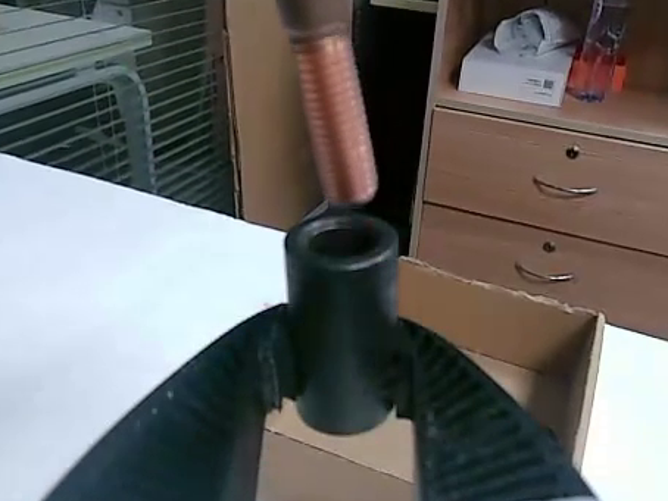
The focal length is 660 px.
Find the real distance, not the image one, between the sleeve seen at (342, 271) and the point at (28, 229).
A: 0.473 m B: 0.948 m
A

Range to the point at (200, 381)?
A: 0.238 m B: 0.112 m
B

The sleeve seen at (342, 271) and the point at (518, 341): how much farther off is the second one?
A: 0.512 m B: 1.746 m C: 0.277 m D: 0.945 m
C

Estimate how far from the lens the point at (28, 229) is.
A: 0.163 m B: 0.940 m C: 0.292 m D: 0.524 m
D

